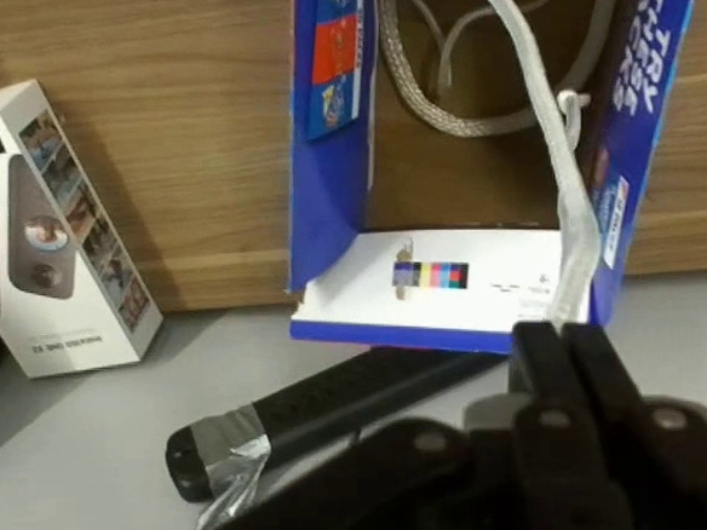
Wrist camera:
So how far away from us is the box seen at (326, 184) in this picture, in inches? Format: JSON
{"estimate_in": 17}
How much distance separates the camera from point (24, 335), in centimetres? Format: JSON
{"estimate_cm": 75}
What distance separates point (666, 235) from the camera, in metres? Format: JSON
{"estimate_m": 0.65}
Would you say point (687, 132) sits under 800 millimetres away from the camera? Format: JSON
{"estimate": true}
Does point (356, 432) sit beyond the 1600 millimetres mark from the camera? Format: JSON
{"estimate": false}
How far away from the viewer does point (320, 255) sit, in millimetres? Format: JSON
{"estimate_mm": 460}
